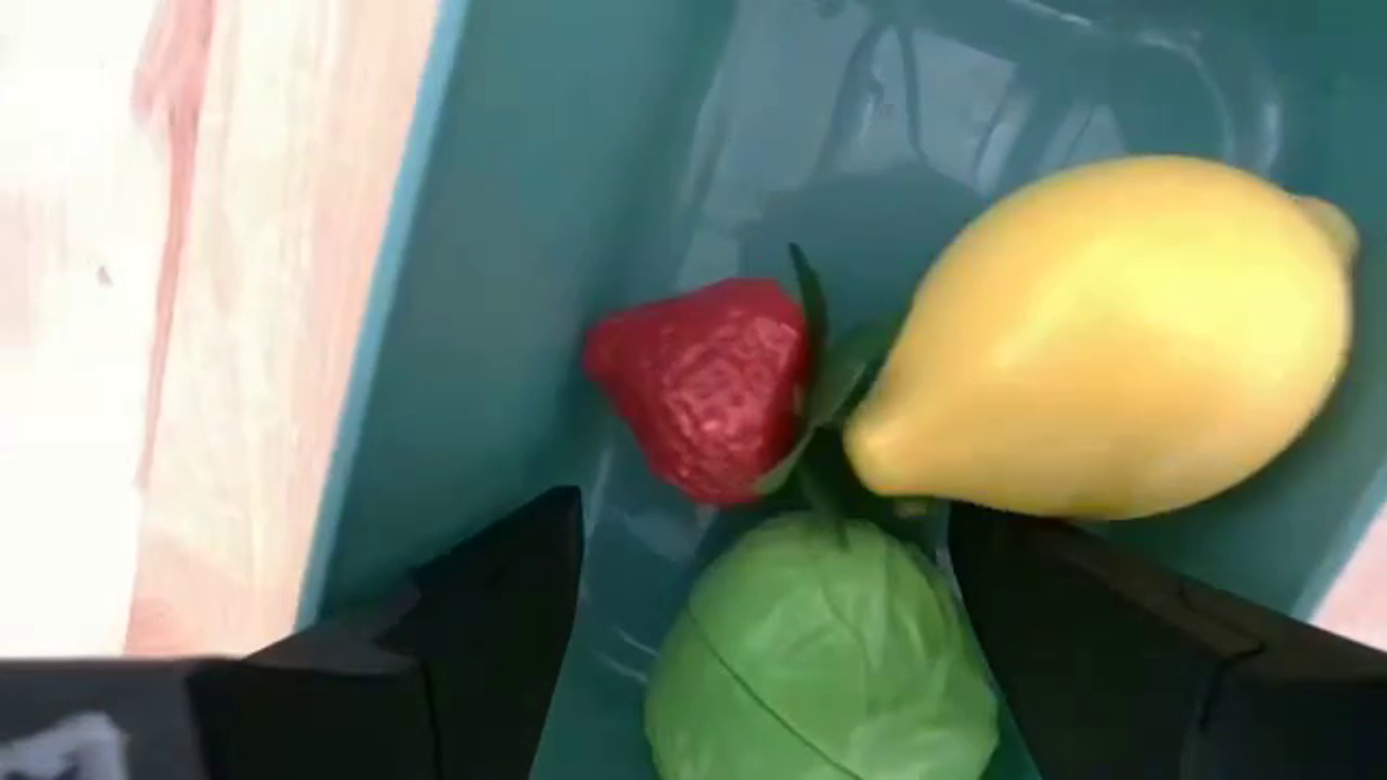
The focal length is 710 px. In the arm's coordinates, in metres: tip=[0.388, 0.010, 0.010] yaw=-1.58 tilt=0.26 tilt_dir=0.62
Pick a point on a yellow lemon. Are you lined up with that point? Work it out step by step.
Yellow lemon: at (1117, 336)
Spot straight below the gripper: (761, 509)
Gap right in the image ≈ 0.037 m
Gap up in the image ≈ 0.030 m
Image right, in the arm's axes = (cos(yaw), sin(yaw)) = (cos(-1.58), sin(-1.58)) = (-0.009, -1.000)
Image up, in the arm's axes = (-sin(yaw), cos(yaw)) = (1.000, -0.009)
Move = gap right × image right + gap up × image up = 0.037 × (-0.009, -1.000) + 0.030 × (1.000, -0.009) = (0.030, -0.037) m
New position = tip + move = (0.388, 0.010) + (0.030, -0.037) = (0.418, -0.027) m
Length of the move = √(0.030² + (-0.037)²) = 0.048 m
Lined up (within 0.02 m)? 0.048 ≥ 0.02, so no
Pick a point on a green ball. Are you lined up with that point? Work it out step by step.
Green ball: at (813, 648)
Spot straight below the gripper: (761, 509)
Gap right in the image ≈ 0.008 m
Gap up in the image ≈ -0.007 m
Image right, in the arm's axes = (cos(yaw), sin(yaw)) = (cos(-1.58), sin(-1.58)) = (-0.009, -1.000)
Image up, in the arm's axes = (-sin(yaw), cos(yaw)) = (1.000, -0.009)
Move = gap right × image right + gap up × image up = 0.008 × (-0.009, -1.000) + (-0.007) × (1.000, -0.009) = (-0.007, -0.008) m
New position = tip + move = (0.388, 0.010) + (-0.007, -0.008) = (0.381, 0.002) m
Length of the move = √((-0.007)² + (-0.008)²) = 0.011 m
Lined up (within 0.02 m)? 0.011 < 0.02, so yes
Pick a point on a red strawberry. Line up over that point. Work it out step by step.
Red strawberry: at (705, 388)
Spot straight below the gripper: (761, 509)
Gap right in the image ≈ -0.006 m
Gap up in the image ≈ 0.022 m
Image right, in the arm's axes = (cos(yaw), sin(yaw)) = (cos(-1.58), sin(-1.58)) = (-0.009, -1.000)
Image up, in the arm's axes = (-sin(yaw), cos(yaw)) = (1.000, -0.009)
Move = gap right × image right + gap up × image up = -0.006 × (-0.009, -1.000) + 0.022 × (1.000, -0.009) = (0.022, 0.006) m
New position = tip + move = (0.388, 0.010) + (0.022, 0.006) = (0.410, 0.016) m
Length of the move = √(0.022² + 0.006²) = 0.023 m
Lined up before the move (within 0.02 m)? 0.023 ≥ 0.02, so no
